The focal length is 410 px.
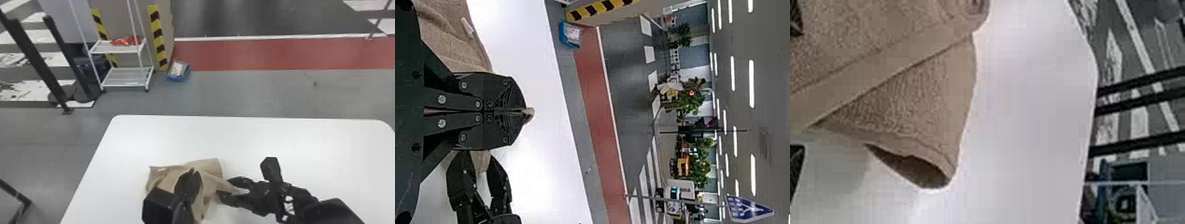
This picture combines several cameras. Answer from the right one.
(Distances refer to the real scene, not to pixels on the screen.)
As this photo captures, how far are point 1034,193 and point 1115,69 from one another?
3740 mm

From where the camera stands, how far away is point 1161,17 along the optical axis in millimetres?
6126

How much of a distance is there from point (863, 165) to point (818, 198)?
37 millimetres

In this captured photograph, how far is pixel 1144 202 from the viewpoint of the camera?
2.065 m

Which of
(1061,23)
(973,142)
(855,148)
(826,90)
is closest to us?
(826,90)

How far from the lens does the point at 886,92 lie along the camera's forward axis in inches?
9.04

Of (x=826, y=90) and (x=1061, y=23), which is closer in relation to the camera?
(x=826, y=90)

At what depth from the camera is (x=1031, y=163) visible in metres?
0.436

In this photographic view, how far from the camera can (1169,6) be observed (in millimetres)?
6105

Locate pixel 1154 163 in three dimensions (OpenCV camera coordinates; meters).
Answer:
(1.007, 0.309, 2.603)

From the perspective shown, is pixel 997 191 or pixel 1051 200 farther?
pixel 1051 200

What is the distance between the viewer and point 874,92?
0.227 metres

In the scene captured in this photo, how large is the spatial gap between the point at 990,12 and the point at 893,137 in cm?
25.6

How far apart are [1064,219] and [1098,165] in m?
2.519

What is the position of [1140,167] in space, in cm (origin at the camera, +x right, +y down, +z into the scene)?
(95.1, 34.0, 266.4)

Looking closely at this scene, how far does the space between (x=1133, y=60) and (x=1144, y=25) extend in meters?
0.780

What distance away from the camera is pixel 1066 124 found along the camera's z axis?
0.541 meters

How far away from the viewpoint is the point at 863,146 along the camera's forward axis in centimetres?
24.9

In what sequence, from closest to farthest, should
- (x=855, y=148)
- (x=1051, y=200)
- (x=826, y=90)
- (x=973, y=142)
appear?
(x=826, y=90) < (x=855, y=148) < (x=973, y=142) < (x=1051, y=200)

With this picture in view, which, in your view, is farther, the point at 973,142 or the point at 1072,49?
the point at 1072,49

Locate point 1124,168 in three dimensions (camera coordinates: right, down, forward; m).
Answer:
(0.868, 0.361, 2.723)

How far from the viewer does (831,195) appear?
8.78 inches

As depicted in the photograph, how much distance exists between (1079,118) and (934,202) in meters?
0.335
